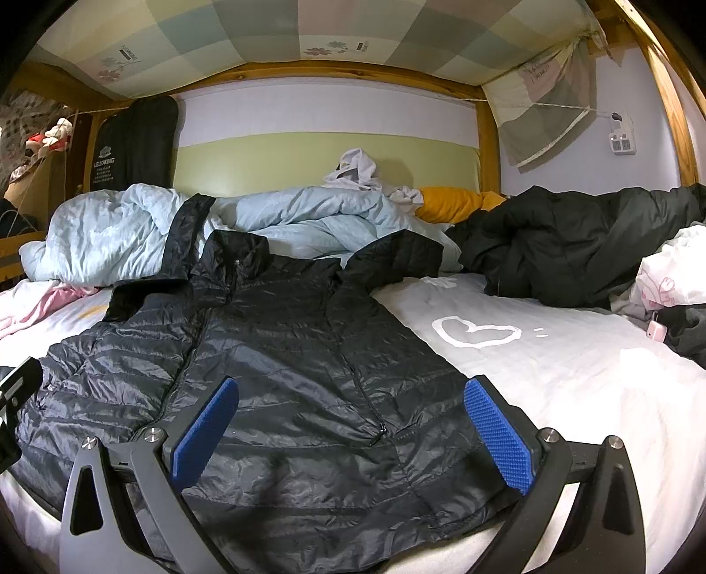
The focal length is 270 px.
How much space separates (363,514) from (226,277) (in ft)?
1.95

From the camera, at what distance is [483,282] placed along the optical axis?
2.300 ft

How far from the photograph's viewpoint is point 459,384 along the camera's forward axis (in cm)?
22.2

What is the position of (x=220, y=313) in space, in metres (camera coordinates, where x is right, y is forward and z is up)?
(-0.189, 0.358, -0.021)

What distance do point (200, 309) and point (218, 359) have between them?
0.15m

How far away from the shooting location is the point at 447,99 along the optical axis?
3.356 ft

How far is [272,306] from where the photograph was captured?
1.528 feet

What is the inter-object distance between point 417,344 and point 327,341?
4.25 inches

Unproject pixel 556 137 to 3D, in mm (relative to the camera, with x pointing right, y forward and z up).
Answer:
(740, 644, 585)

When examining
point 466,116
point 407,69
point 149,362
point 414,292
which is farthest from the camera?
point 466,116

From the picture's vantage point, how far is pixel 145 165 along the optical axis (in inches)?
32.91

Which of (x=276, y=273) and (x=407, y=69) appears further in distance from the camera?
(x=407, y=69)

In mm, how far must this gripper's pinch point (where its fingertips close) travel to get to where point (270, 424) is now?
86

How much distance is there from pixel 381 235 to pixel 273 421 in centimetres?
66.0

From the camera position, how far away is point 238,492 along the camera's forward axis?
0.11 meters

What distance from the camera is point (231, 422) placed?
16.8cm

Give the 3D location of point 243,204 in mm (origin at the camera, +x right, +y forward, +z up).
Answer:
(-330, 744, 288)

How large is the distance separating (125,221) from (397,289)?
854 millimetres

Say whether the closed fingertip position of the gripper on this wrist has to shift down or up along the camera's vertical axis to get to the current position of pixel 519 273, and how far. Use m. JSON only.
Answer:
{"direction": "up", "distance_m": 0.092}

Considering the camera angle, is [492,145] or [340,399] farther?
[492,145]

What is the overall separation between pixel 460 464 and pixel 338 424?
8.9 centimetres

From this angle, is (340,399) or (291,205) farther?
(291,205)

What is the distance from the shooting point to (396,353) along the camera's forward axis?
0.29m

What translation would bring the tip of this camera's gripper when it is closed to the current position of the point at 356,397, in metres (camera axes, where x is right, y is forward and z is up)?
(0.002, 0.084, -0.044)

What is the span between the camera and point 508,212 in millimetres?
468

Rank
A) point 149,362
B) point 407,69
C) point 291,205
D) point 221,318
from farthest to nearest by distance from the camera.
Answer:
point 407,69
point 291,205
point 221,318
point 149,362

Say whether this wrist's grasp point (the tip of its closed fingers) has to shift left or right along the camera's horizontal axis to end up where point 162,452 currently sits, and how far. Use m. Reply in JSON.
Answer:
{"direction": "left", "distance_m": 0.056}
